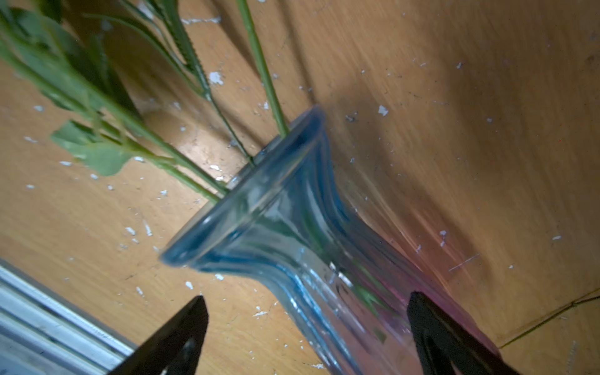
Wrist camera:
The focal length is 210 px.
Operator: left or right to line up w/ the thin stem at x=247, y=17?
Robot: left
Operator: Give the up/down error between the gripper's forward axis and the thin stem at x=247, y=17, measured in the wrist camera view. (Unit: mm)
Robot: 116 mm up
Operator: Quick check: fingertips to the thin stem at x=247, y=17, along the approach axis, how far? (Unit: mm)
Robot: roughly 95 mm
